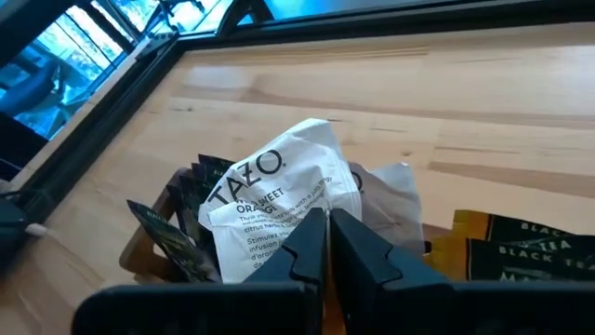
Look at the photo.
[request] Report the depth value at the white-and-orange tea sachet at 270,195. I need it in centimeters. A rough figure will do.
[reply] 12 cm.
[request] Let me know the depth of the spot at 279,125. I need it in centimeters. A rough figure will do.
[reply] 29 cm.
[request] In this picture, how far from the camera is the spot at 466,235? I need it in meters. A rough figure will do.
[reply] 0.11 m.
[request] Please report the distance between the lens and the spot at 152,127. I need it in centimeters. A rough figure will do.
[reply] 38 cm.
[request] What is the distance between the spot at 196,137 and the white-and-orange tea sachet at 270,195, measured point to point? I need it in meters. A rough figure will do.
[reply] 0.24 m.
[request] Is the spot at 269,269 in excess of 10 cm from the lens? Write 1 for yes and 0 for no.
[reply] 0
